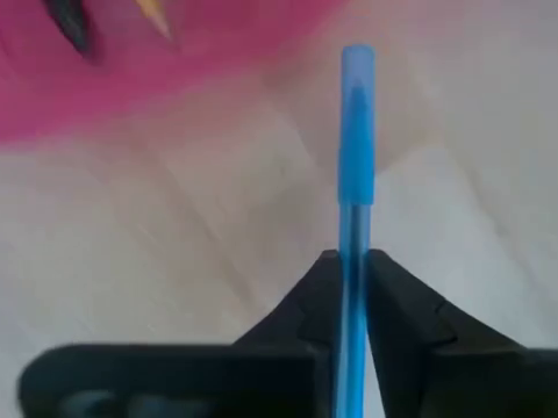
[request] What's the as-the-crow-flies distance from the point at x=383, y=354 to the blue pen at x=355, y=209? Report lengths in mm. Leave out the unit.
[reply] 43
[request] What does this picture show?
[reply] It shows a blue capped pen held between the black fingers of a gripper over a pale surface, with something pink in the corner.
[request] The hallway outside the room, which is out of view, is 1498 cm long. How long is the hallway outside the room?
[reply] The hallway is 1498 cm long.
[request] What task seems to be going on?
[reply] Picking up or moving a pen
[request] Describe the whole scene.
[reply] A black gripper holds a blue capped pen upright in the frame, above a pale, blurry surface. In the top left corner there is a bright pink object with a dark tip and a tan pointed tip visible against it. The background is out of focus.
